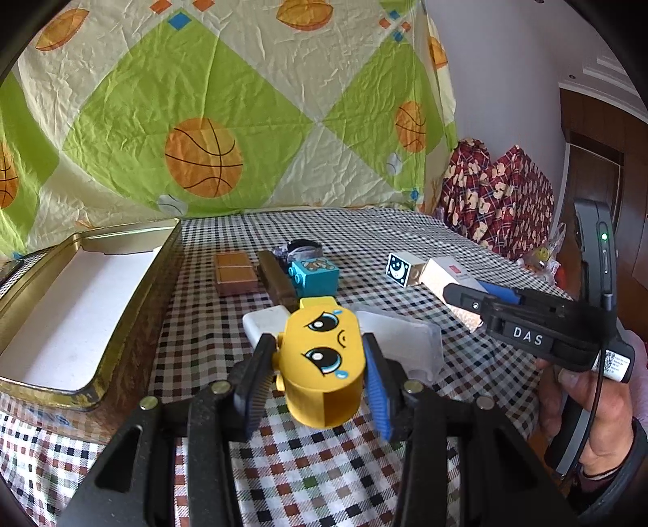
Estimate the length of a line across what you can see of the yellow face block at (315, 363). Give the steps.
Real span ≈ 3.7 cm
Opposite edges: (279, 369), (364, 356)
Span in pixels = √((364 − 279)² + (369 − 356)²) = 86 px
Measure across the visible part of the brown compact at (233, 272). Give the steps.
Real span ≈ 4.3 cm
Opposite edges: (214, 275), (255, 270)
Span in pixels = √((255 − 214)² + (275 − 270)²) = 41 px
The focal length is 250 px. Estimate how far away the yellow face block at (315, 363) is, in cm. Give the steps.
Distance = focal length × real span ÷ span in pixels = 250 × 3.7 ÷ 86 = 10.8 cm
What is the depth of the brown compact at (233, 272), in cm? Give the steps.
Distance = focal length × real span ÷ span in pixels = 250 × 4.3 ÷ 41 = 26.2 cm
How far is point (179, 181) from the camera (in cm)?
38.7
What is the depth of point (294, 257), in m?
0.27
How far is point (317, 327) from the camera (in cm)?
12.1
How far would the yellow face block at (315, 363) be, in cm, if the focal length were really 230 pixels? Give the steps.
Distance = focal length × real span ÷ span in pixels = 230 × 3.7 ÷ 86 = 9.9 cm
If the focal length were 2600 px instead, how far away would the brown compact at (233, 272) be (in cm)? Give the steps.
Distance = focal length × real span ÷ span in pixels = 2600 × 4.3 ÷ 41 = 272.7 cm
